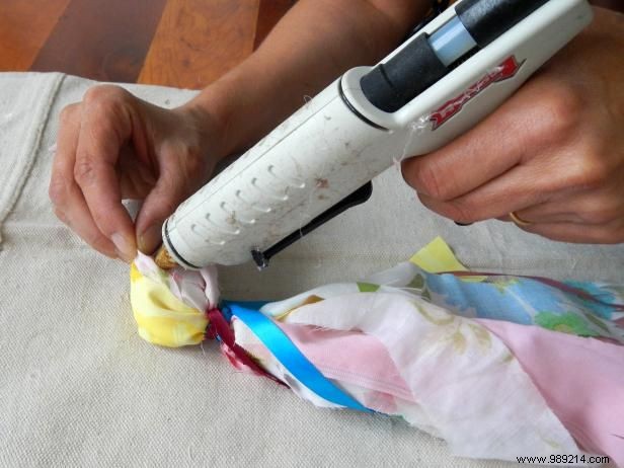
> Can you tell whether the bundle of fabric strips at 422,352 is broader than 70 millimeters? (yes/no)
Yes.
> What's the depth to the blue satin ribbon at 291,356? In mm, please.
I'd say 405 millimeters.
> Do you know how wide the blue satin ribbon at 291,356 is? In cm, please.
1.0 centimeters wide.
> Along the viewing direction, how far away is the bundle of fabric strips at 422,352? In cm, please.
Estimated at 39.7 centimeters.
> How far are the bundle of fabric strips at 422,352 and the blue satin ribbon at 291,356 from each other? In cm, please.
The distance is about 6.1 centimeters.
